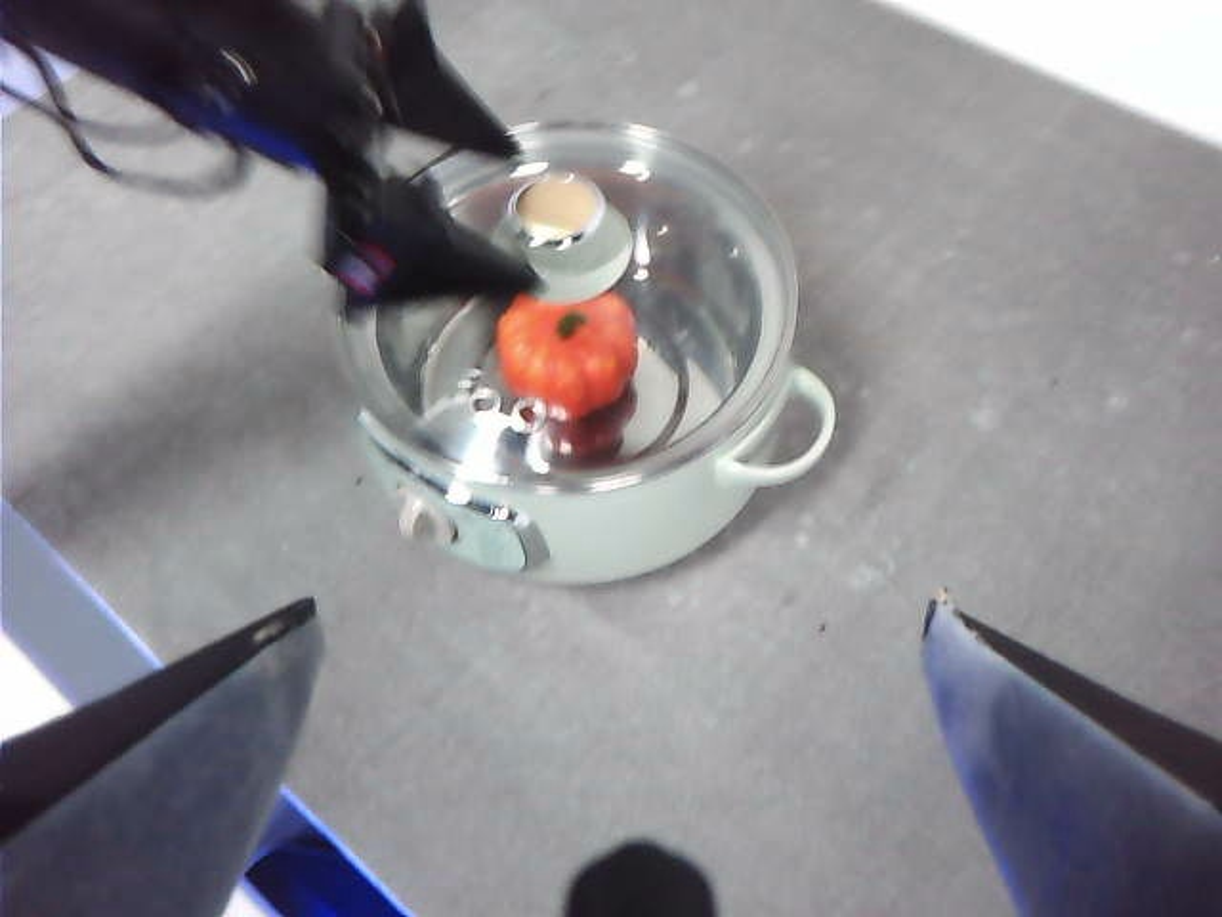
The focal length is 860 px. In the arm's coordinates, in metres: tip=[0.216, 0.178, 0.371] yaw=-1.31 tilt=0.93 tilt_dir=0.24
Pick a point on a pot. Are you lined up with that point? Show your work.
Pot: pixel (608, 495)
Going straight down, the gripper lands at: (601, 883)
Offset right in the picture ~ -0.001 m
Offset up in the picture ~ 0.146 m
Picture right, in the arm's axes = (cos(yaw), sin(yaw)) = (cos(-1.31), sin(-1.31)) = (0.258, -0.966)
Picture up, in the arm's axes = (-sin(yaw), cos(yaw)) = (0.966, 0.258)
Move = offset right * picture right + offset up * picture up = -0.001 * (0.258, -0.966) + 0.146 * (0.966, 0.258) = (0.141, 0.039) m
Goal = tip + move = (0.216, 0.178) + (0.141, 0.039) = (0.357, 0.217) m
Length of the move = sqrt(0.141**2 + 0.039**2) = 0.146 m
Lined up (within 0.02 m)? 0.146 >= 0.02, so no
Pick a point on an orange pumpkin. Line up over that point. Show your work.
Orange pumpkin: pixel (566, 354)
Going straight down, the gripper lands at: (601, 883)
Offset right in the picture ~ -0.026 m
Offset up in the picture ~ 0.248 m
Picture right, in the arm's axes = (cos(yaw), sin(yaw)) = (cos(-1.31), sin(-1.31)) = (0.258, -0.966)
Picture up, in the arm's axes = (-sin(yaw), cos(yaw)) = (0.966, 0.258)
Move = offset right * picture right + offset up * picture up = -0.026 * (0.258, -0.966) + 0.248 * (0.966, 0.258) = (0.233, 0.089) m
Goal = tip + move = (0.216, 0.178) + (0.233, 0.089) = (0.449, 0.267) m
Length of the move = sqrt(0.233**2 + 0.089**2) = 0.249 m
Lined up before the move (within 0.02 m)? 0.249 >= 0.02, so no
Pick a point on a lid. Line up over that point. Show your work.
Lid: pixel (707, 281)
Going straight down, the gripper lands at: (601, 883)
Offset right in the picture ~ 0.056 m
Offset up in the picture ~ 0.314 m
Picture right, in the arm's axes = (cos(yaw), sin(yaw)) = (cos(-1.31), sin(-1.31)) = (0.258, -0.966)
Picture up, in the arm's axes = (-sin(yaw), cos(yaw)) = (0.966, 0.258)
Move = offset right * picture right + offset up * picture up = 0.056 * (0.258, -0.966) + 0.314 * (0.966, 0.258) = (0.318, 0.027) m
Goal = tip + move = (0.216, 0.178) + (0.318, 0.027) = (0.534, 0.205) m
Length of the move = sqrt(0.318**2 + 0.027**2) = 0.319 m
Lined up before the move (within 0.02 m)? 0.319 >= 0.02, so no
